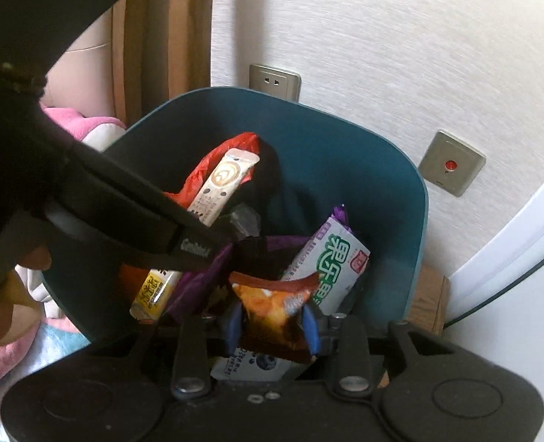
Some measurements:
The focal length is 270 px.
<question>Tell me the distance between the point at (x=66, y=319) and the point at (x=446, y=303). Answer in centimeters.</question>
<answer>I get 67.3 cm.</answer>
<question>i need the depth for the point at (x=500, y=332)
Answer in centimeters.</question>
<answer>The camera is 28.9 cm from the point at (x=500, y=332).</answer>
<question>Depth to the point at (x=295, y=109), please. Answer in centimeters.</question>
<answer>Somewhere near 23.7 cm.</answer>
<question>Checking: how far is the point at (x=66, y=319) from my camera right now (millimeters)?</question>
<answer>329 mm.</answer>
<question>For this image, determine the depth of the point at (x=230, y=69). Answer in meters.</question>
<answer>It's roughly 0.414 m from the lens.</answer>
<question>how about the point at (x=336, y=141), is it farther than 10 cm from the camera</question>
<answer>yes</answer>
